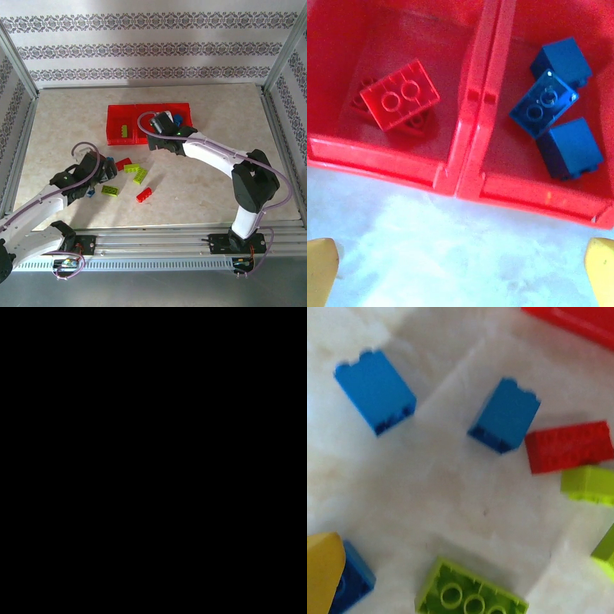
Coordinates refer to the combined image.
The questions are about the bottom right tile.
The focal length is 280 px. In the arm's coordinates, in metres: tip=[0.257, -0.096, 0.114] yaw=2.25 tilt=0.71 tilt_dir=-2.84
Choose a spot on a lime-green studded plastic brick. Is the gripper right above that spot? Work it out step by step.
Lime-green studded plastic brick: pixel (469, 601)
Going straight down, the gripper lands at: (434, 524)
Error right in the picture ≈ 0.021 m
Error up in the picture ≈ -0.046 m
Picture right, in the arm's axes = (cos(yaw), sin(yaw)) = (cos(2.25), sin(2.25)) = (-0.628, 0.778)
Picture up, in the arm's axes = (-sin(yaw), cos(yaw)) = (-0.778, -0.628)
Move = error right * picture right + error up * picture up = 0.021 * (-0.628, 0.778) + (-0.046) * (-0.778, -0.628) = (0.023, 0.045) m
Target = tip + move = (0.257, -0.096) + (0.023, 0.045) = (0.280, -0.051) m
Distance to move = sqrt(0.023^2 + 0.045^2) = 0.051 m
Lined up (within 0.02 m)? 0.051 >= 0.02, so no
